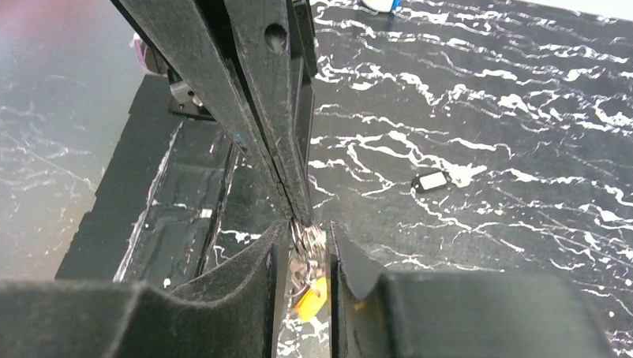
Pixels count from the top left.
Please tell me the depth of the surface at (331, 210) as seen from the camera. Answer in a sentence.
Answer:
From where the picture was taken, the surface at (331, 210) is about 365mm away.
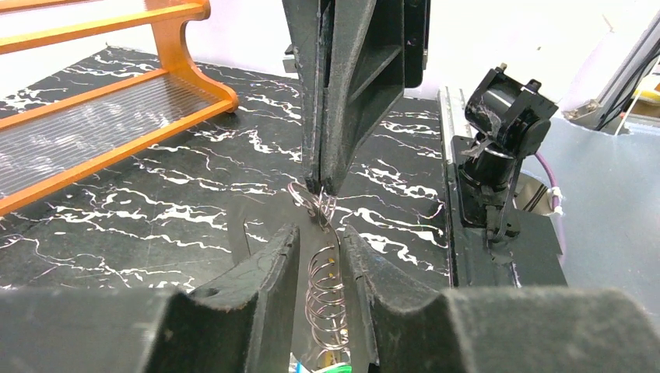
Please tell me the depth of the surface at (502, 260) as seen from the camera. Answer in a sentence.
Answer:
From where the picture was taken, the surface at (502, 260) is about 376mm away.
